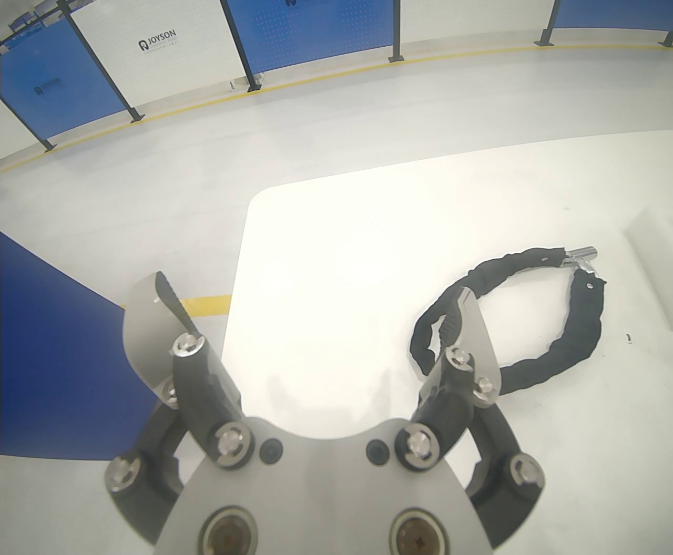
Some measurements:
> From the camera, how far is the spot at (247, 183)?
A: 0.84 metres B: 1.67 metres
B
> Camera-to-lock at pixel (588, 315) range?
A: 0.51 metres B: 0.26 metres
B
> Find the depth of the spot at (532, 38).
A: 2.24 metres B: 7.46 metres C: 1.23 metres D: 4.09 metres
A
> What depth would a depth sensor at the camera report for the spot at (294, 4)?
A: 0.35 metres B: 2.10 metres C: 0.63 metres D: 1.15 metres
B
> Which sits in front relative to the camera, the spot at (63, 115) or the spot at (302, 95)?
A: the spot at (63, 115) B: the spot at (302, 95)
B
